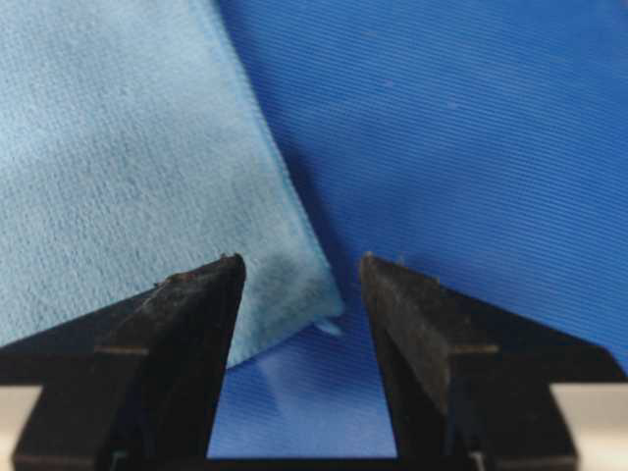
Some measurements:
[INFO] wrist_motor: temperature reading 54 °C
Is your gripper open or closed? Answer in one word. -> Open
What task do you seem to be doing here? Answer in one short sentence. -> I seem to be handling a piece of cloth, perhaps to pick it up or fold it.
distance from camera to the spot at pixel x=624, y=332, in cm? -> Approx. 19.6 centimetres.
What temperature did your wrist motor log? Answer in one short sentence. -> My wrist motor logged a temperature of 54 °C.
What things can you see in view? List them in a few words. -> Light blue cloth, darker blue fabric, black gripper fingers
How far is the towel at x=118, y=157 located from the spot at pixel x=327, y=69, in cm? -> Approx. 7.1 centimetres.
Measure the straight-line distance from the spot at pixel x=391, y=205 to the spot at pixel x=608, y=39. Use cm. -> Approx. 9.3 centimetres.
